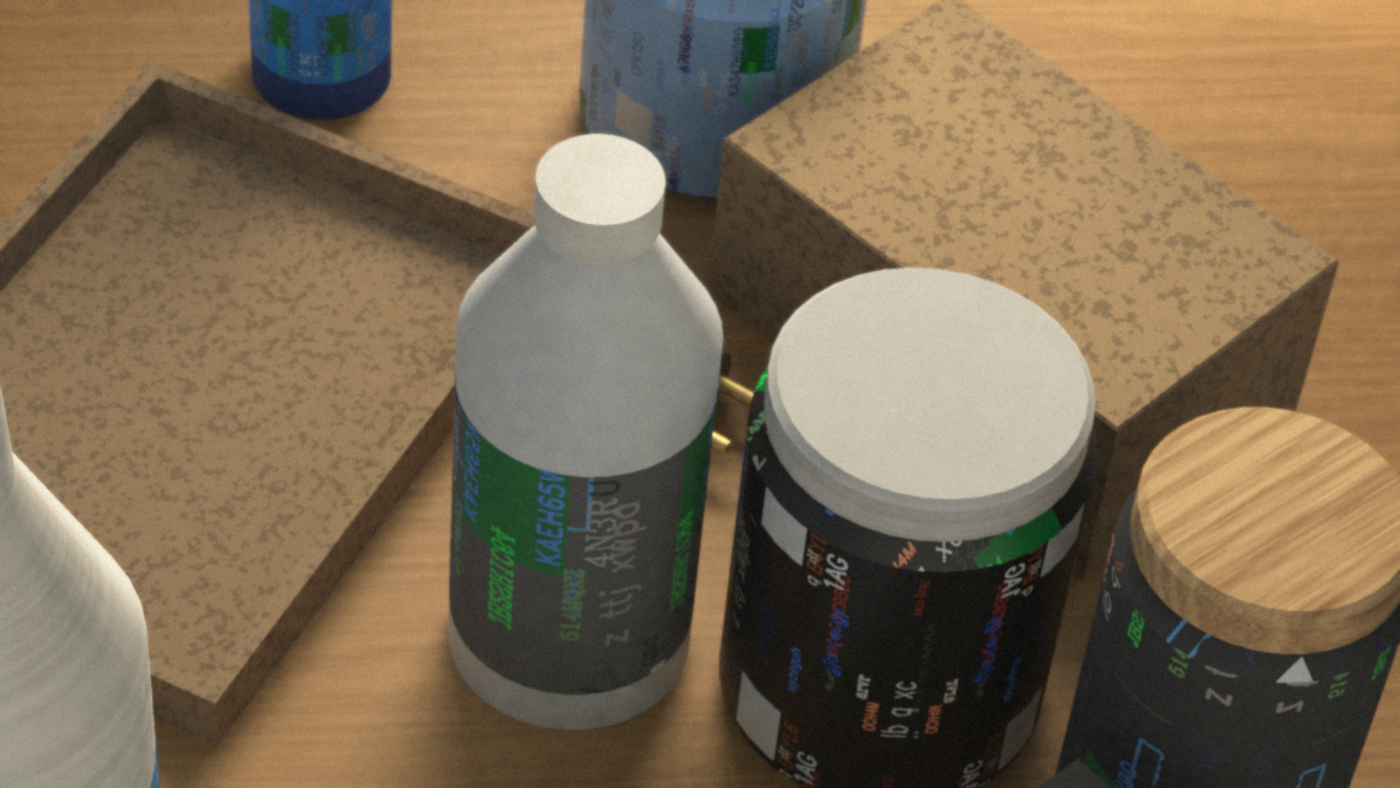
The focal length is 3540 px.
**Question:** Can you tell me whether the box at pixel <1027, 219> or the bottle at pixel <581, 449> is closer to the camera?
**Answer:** The bottle

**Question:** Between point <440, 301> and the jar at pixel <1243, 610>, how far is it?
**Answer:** 30.7 cm

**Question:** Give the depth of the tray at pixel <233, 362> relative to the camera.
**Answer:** 99.7 cm

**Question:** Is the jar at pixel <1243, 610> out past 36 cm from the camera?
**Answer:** Yes

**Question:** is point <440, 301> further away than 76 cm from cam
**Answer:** Yes

